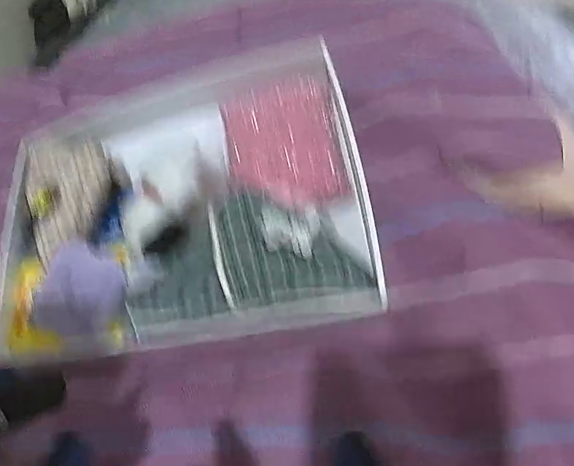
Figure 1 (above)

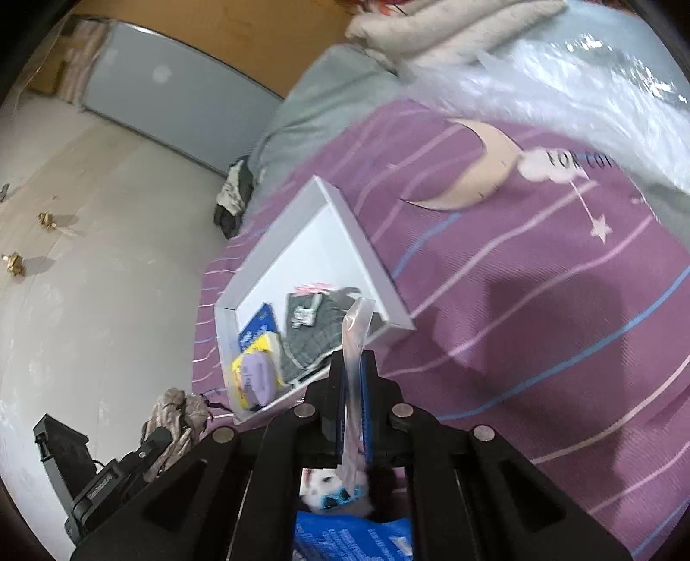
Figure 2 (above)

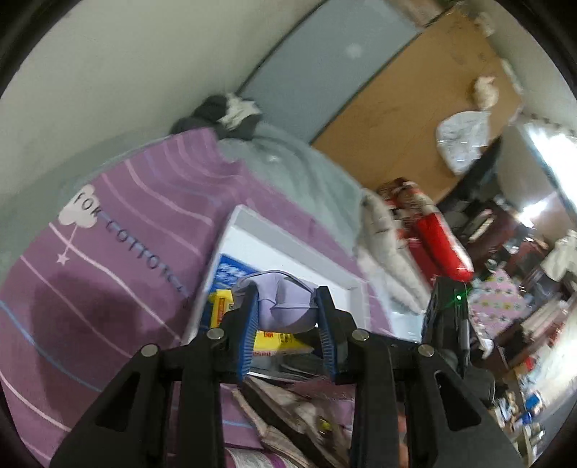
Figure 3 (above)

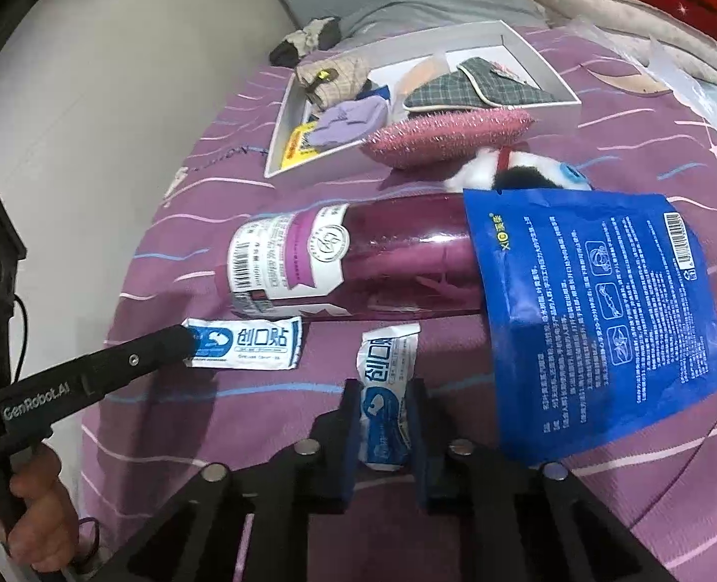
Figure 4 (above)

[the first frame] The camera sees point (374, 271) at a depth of 22.3 centimetres.
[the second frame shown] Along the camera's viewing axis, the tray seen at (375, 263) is 22.2 centimetres out.
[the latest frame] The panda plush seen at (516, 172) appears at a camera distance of 10.9 centimetres.
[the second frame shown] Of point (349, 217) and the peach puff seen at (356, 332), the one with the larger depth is point (349, 217).
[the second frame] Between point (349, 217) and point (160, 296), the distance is 61.1 centimetres.
